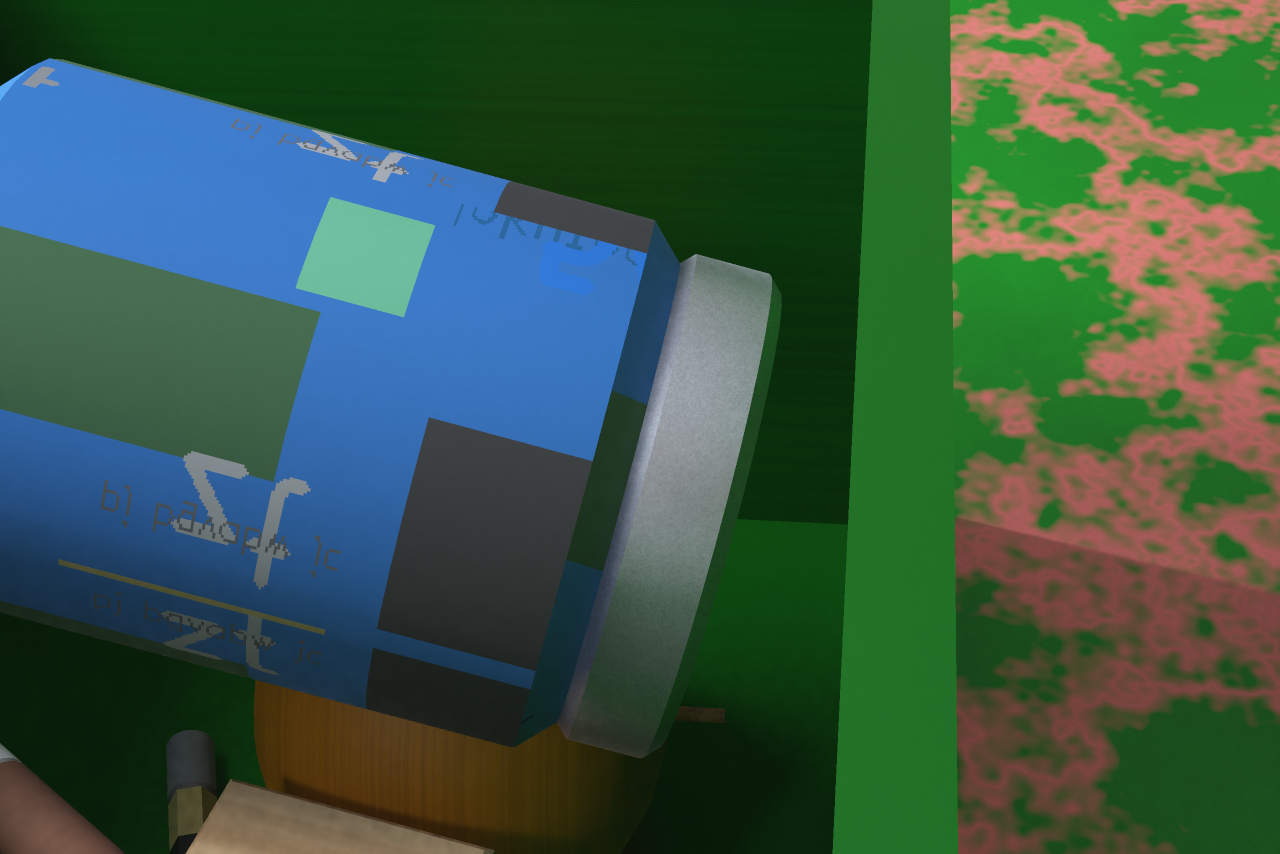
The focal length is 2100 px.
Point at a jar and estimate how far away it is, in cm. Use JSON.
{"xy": [362, 415], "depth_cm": 26.5}
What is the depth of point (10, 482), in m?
0.268
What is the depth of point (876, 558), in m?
0.208
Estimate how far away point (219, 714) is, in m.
0.419
